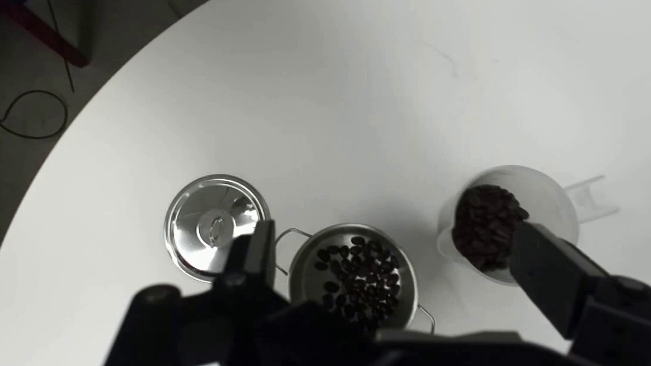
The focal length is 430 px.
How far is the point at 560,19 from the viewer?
0.416 m

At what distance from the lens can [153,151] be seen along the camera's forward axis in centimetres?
42.0

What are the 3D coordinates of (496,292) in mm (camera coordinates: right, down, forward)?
(150, 96, 387)

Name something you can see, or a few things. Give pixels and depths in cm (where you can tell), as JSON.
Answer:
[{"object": "clear measuring cup", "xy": [546, 202]}, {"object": "shiny lid", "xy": [216, 224], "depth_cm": 40.2}, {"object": "pot", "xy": [310, 282], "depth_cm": 34.0}]

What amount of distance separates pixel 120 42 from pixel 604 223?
1319 millimetres

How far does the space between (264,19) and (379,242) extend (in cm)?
25.7

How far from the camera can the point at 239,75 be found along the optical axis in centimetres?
42.9

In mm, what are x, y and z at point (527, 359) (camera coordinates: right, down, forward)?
(42, 37, 93)

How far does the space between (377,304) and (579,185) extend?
0.711ft

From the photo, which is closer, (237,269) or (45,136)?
(237,269)

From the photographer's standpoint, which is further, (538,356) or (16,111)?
(16,111)

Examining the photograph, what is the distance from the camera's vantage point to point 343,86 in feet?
1.384

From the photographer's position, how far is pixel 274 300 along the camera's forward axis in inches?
4.16

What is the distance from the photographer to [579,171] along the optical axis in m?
0.398

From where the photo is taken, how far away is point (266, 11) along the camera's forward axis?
17.32 inches

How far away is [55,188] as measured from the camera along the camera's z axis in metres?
0.419

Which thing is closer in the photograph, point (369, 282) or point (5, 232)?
point (369, 282)

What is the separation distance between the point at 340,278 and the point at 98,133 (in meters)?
0.282
